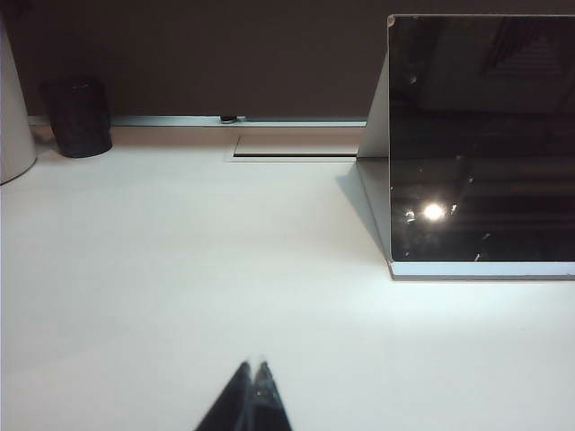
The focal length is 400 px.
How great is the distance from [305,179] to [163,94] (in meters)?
0.30

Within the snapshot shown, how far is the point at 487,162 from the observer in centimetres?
38.6

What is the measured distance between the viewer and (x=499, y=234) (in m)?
0.38

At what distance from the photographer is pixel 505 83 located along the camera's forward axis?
1.265ft

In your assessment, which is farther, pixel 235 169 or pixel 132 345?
pixel 235 169

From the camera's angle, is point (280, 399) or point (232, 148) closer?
point (280, 399)

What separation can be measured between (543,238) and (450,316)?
0.14m

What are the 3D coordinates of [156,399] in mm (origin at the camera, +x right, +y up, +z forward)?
(-85, -112, 252)

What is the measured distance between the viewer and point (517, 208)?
0.38 metres

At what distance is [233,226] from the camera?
421 millimetres

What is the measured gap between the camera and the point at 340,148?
59.9cm

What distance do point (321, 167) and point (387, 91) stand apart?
175 mm

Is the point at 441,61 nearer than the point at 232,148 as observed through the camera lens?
Yes

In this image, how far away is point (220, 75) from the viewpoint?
634mm

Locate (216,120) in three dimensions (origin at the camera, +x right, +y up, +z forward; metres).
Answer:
(-0.128, 0.162, 0.679)

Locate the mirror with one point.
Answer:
(481, 135)

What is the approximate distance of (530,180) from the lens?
38.5 cm

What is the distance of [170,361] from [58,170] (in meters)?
0.38

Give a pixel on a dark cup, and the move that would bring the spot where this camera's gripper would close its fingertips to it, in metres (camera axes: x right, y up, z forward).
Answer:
(79,119), offset (-0.269, 0.216, 0.330)
